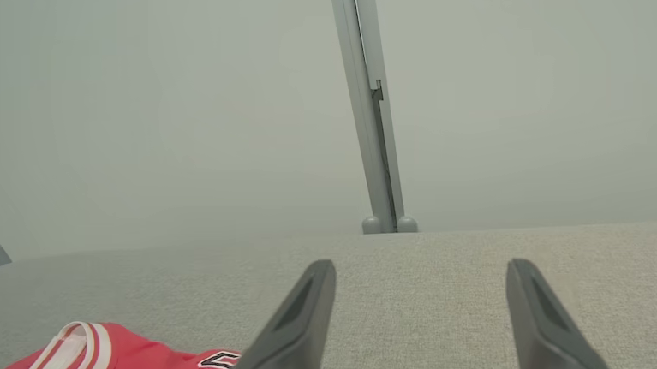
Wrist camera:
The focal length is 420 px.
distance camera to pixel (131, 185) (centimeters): 99
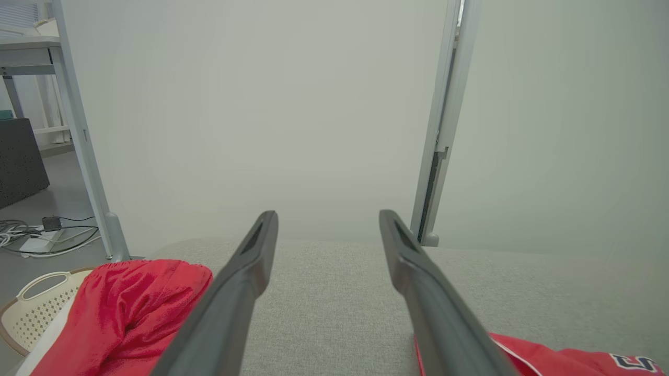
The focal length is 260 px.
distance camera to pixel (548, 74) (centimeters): 61
